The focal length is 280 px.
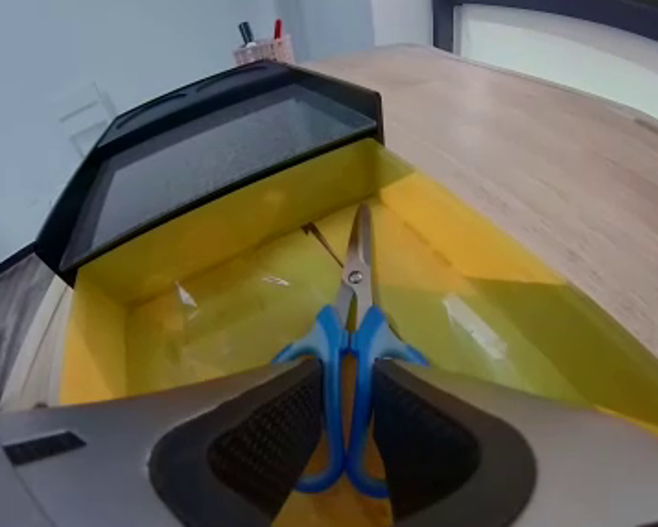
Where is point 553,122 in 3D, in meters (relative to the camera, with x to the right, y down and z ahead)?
(0.258, -0.156, 0.236)

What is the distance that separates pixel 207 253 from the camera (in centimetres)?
16.2

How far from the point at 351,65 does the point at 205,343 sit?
592 millimetres

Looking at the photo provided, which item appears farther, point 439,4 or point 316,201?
point 439,4

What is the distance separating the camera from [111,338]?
0.133 m

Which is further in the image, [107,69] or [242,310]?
[107,69]

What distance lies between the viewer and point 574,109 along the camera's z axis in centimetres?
25.2

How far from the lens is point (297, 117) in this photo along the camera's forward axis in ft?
0.594

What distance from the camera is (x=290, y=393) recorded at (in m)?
0.090

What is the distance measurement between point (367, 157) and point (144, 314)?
0.168 m

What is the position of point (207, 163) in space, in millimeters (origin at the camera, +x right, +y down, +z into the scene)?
(-78, -62, 163)

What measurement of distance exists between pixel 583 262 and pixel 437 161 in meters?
0.140

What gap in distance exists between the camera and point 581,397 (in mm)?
90

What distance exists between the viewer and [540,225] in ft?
0.510

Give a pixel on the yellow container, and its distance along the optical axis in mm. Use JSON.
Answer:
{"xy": [199, 238], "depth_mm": 151}

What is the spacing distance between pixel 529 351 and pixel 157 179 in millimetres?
234

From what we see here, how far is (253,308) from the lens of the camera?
0.153m

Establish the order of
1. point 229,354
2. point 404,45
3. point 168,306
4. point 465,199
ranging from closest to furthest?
1. point 229,354
2. point 168,306
3. point 465,199
4. point 404,45
